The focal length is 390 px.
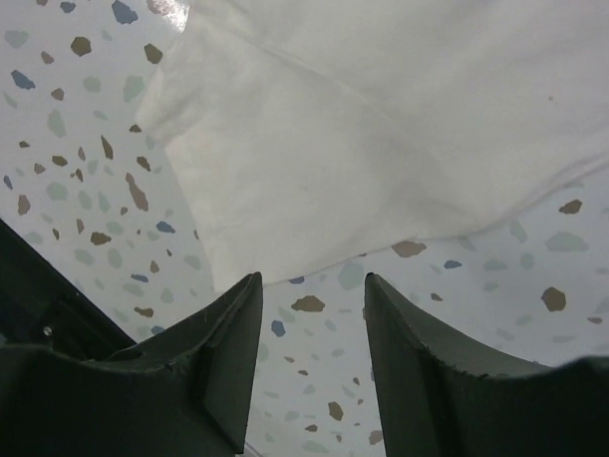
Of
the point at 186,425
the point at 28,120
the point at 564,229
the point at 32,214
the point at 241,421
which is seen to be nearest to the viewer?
the point at 186,425

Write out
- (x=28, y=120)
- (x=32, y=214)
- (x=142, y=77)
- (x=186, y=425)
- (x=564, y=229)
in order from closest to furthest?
1. (x=186, y=425)
2. (x=564, y=229)
3. (x=142, y=77)
4. (x=28, y=120)
5. (x=32, y=214)

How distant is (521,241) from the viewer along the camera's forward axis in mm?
249

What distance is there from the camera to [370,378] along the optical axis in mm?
315

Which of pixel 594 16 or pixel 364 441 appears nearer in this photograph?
pixel 594 16

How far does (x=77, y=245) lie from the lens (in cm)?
34.0

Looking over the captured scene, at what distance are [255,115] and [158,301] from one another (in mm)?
184

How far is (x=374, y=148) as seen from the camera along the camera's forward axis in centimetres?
25.1

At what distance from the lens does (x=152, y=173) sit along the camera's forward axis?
0.297 metres

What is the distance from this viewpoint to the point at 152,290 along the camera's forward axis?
0.337m

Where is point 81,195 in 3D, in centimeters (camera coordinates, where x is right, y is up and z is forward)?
(-18.0, 2.7, 32.0)

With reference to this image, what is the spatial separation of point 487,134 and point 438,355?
19.8cm

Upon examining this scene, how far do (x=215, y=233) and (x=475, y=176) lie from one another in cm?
18.9

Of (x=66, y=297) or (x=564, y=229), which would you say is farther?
(x=66, y=297)

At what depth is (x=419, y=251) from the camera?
26.8 centimetres

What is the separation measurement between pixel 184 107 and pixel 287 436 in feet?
0.978

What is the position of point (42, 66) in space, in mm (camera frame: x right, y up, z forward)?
(-189, 117, 288)

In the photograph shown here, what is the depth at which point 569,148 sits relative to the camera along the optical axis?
0.733 ft

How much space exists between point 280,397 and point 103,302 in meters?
0.181

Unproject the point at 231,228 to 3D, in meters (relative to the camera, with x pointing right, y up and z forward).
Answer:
(-0.055, 0.000, 0.298)

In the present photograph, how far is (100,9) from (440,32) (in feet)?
0.718

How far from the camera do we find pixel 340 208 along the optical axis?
0.889ft

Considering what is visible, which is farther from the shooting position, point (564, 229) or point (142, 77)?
point (142, 77)
